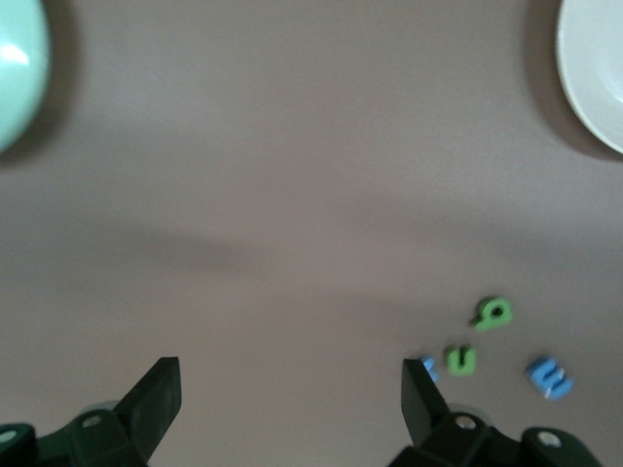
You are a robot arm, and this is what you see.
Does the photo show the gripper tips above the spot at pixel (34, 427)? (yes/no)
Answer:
Yes.
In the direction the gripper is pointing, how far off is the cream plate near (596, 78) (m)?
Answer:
0.127 metres.
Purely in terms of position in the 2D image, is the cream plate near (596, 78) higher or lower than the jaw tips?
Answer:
Higher.
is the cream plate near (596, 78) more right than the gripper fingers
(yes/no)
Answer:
Yes.
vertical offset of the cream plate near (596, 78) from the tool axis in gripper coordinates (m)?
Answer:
Up by 0.169 metres.
